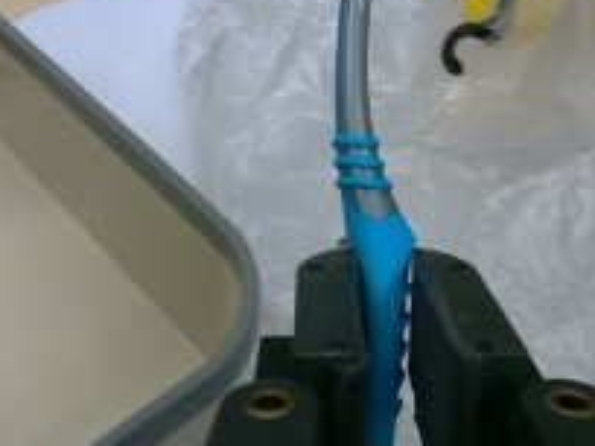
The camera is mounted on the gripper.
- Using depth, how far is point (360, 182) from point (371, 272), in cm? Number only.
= 1.3
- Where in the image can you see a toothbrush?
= (363, 185)
